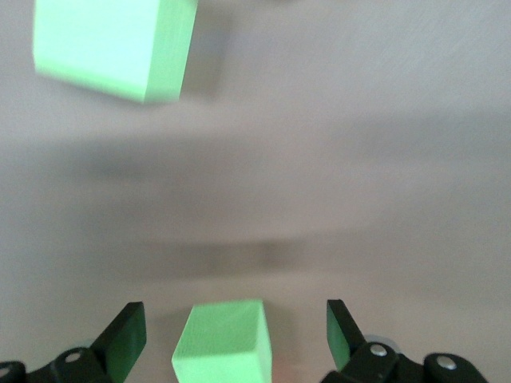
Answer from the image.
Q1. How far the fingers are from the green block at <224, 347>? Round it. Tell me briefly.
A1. The straight-line distance between the gripper tips and the green block at <224, 347> is 0.08 m.

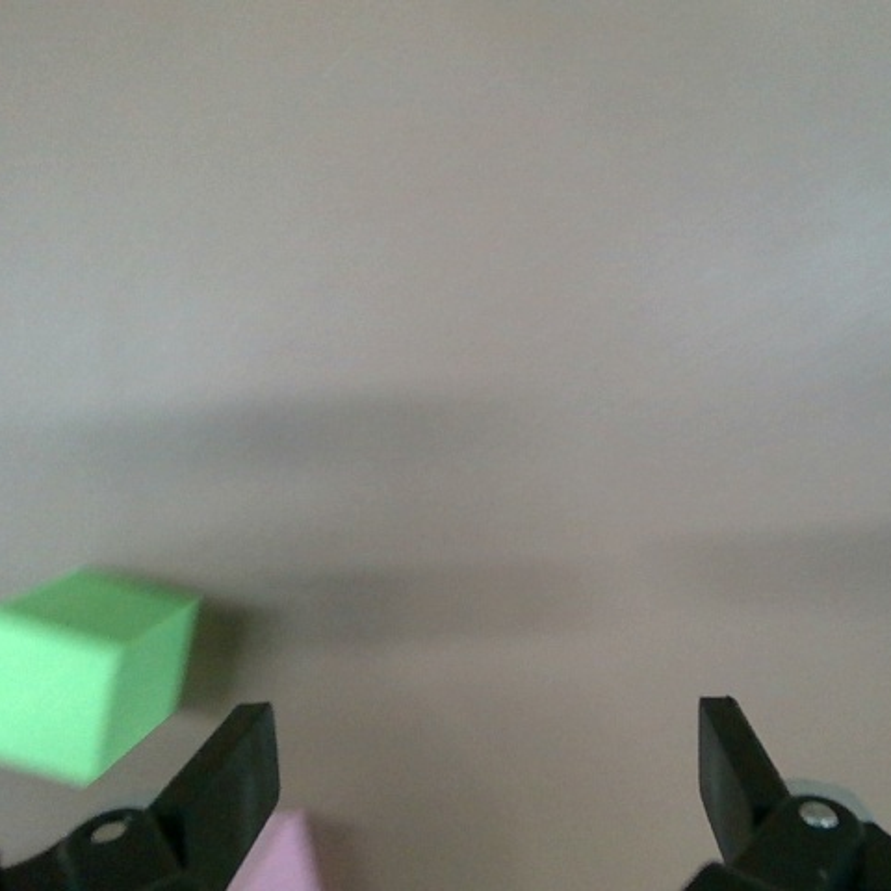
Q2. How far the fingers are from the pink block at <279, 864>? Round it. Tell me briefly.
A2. The straight-line distance between the gripper tips and the pink block at <279, 864> is 0.26 m.

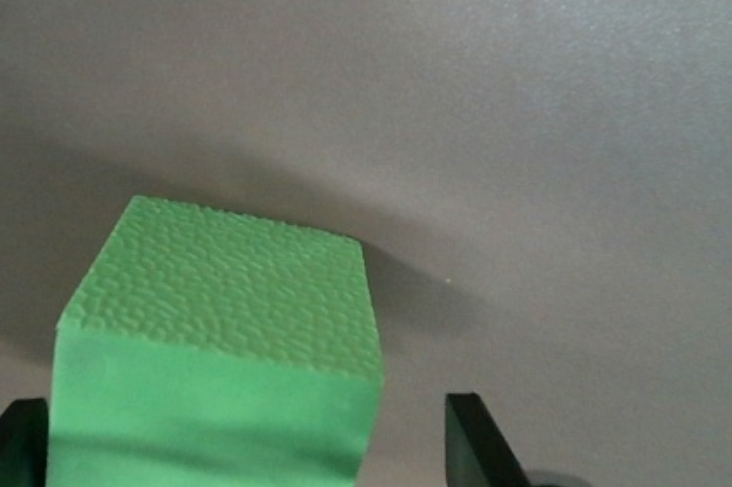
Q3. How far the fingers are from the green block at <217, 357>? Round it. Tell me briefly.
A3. The straight-line distance between the gripper tips and the green block at <217, 357> is 0.05 m.

